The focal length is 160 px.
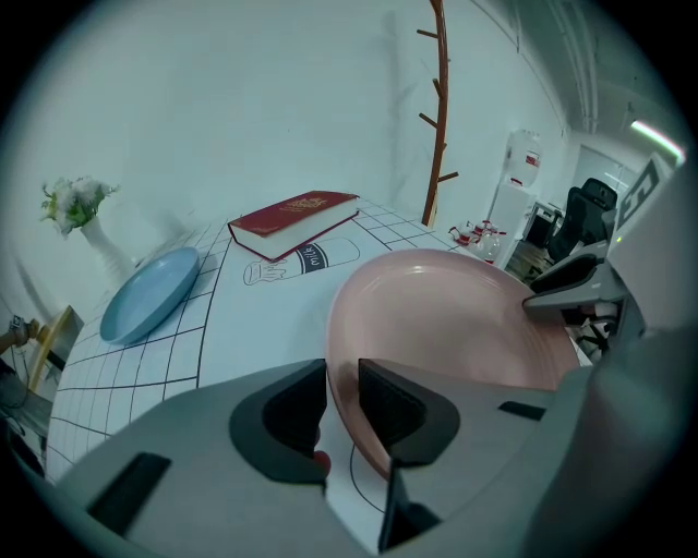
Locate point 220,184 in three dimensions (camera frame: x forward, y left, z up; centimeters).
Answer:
(43.5, 42.3, 31.9)

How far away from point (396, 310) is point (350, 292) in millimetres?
49

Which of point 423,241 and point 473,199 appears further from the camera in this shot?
point 473,199

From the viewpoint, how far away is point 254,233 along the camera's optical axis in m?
0.241

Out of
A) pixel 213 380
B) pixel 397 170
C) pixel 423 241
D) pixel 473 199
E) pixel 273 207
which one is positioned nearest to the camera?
pixel 213 380

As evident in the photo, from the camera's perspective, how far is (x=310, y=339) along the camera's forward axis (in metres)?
0.157

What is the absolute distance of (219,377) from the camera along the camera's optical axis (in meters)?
0.122

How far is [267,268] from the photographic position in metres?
0.249

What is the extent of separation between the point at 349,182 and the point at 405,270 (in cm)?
57.1

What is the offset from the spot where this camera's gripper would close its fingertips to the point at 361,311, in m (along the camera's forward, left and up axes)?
(0.037, -0.007, 0.023)

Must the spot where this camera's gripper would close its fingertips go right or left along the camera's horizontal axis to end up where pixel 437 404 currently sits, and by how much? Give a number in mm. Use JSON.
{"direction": "right", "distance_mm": 28}

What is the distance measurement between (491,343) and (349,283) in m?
0.165

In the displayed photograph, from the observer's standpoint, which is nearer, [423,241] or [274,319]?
[274,319]

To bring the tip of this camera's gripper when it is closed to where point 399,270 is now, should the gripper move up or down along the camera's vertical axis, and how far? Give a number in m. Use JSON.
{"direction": "up", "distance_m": 0.062}

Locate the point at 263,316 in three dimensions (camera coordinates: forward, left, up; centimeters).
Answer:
(17.9, 9.6, -4.6)

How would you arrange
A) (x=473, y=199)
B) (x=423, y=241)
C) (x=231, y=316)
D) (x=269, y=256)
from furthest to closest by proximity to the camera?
(x=473, y=199)
(x=423, y=241)
(x=269, y=256)
(x=231, y=316)

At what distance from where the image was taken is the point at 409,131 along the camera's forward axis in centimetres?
53.8

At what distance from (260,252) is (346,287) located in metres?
0.202

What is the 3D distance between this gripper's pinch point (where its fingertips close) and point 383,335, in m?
0.042

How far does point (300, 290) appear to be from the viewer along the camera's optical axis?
20.9cm

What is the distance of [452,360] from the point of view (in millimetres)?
130

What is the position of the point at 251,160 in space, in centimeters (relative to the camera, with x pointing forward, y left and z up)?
(43.3, 31.2, 39.2)

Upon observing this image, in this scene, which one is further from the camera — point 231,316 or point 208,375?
point 231,316

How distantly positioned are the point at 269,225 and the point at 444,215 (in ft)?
3.346

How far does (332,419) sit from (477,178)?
1.365m

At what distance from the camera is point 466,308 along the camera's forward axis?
0.509 ft

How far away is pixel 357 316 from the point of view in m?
0.144
